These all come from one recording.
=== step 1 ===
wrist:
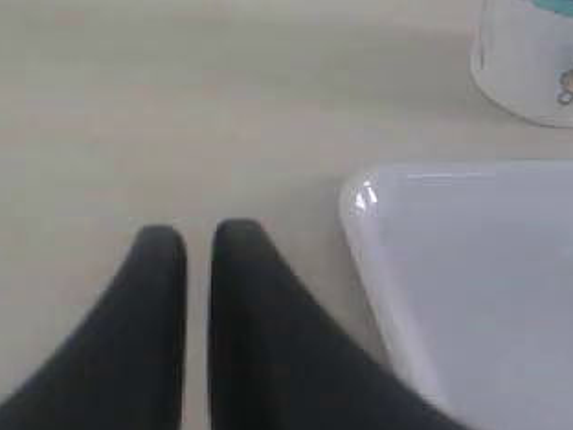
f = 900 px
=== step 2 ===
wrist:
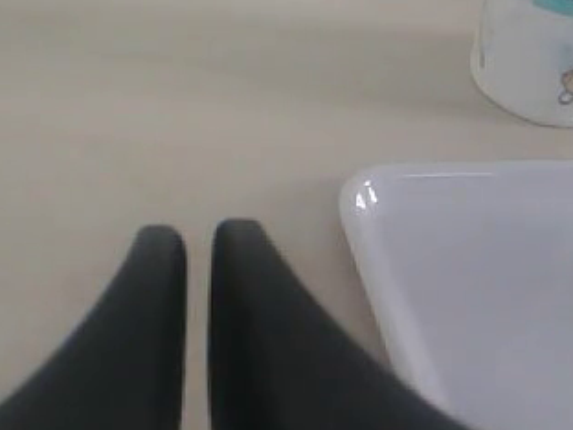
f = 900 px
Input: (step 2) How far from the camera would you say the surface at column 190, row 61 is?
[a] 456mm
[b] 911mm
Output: [a] 456mm
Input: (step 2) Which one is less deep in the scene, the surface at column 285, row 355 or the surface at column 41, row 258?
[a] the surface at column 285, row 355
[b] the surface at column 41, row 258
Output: [a] the surface at column 285, row 355
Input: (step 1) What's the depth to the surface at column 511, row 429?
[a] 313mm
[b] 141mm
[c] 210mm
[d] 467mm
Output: [a] 313mm
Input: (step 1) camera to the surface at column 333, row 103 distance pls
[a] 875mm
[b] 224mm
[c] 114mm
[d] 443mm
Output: [d] 443mm
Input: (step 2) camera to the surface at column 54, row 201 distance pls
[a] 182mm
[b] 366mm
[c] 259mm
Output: [b] 366mm
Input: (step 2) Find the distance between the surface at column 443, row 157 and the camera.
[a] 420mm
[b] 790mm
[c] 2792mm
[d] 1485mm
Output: [a] 420mm
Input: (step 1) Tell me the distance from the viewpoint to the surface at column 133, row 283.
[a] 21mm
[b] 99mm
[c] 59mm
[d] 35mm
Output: [b] 99mm
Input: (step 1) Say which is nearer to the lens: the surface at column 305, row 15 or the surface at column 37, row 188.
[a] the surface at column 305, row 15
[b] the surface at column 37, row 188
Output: [b] the surface at column 37, row 188
